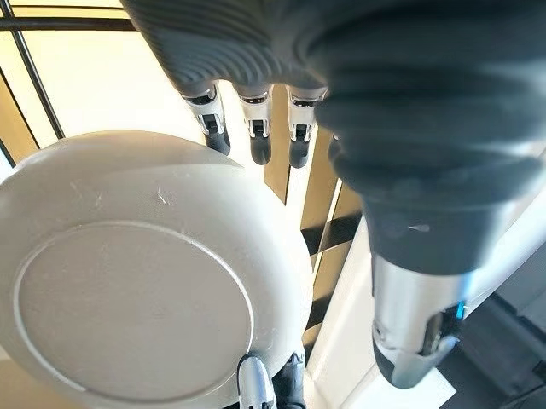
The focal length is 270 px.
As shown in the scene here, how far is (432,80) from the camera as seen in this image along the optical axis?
4.6 centimetres

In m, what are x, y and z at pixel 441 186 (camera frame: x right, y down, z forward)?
(0.033, -0.007, 0.054)

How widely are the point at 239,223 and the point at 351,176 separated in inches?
2.31

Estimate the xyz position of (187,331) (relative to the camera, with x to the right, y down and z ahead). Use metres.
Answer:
(-0.045, 0.055, 0.131)

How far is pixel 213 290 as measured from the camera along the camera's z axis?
12.2 cm

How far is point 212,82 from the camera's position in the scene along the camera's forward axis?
0.095m

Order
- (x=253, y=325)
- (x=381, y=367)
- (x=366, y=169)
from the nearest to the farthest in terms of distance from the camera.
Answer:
(x=366, y=169) < (x=381, y=367) < (x=253, y=325)

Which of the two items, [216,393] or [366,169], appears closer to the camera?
[366,169]

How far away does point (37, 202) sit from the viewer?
4.01 inches

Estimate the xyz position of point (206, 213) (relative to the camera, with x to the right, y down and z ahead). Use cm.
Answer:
(-2.9, -0.3, 10.8)

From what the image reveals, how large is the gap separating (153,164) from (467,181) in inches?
3.93

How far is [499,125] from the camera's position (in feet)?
0.154

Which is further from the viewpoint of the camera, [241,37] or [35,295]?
[35,295]

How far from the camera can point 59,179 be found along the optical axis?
10.1 centimetres

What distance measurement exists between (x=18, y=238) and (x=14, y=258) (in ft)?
0.035

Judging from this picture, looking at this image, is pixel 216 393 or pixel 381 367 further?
pixel 216 393

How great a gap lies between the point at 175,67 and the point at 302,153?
101mm

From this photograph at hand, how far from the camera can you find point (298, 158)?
0.178 m

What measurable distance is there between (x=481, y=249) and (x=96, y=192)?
0.407 feet

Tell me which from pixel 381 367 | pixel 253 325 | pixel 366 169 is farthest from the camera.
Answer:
pixel 253 325

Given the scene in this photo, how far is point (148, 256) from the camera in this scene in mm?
114

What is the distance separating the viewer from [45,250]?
4.35 inches

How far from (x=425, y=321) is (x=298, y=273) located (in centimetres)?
6.1
